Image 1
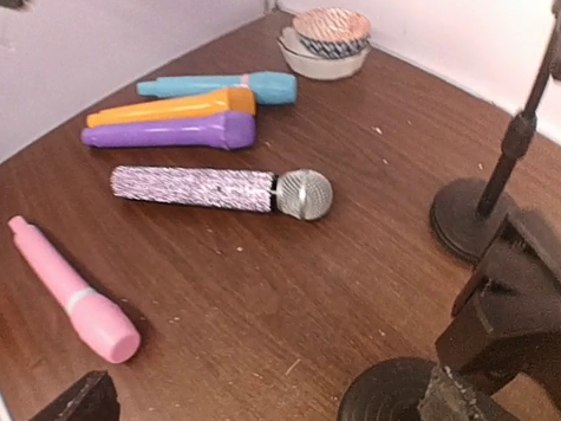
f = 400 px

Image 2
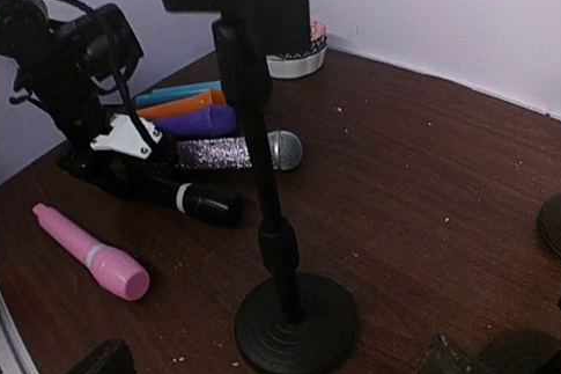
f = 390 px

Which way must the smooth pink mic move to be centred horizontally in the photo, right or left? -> right
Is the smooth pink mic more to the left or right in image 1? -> left
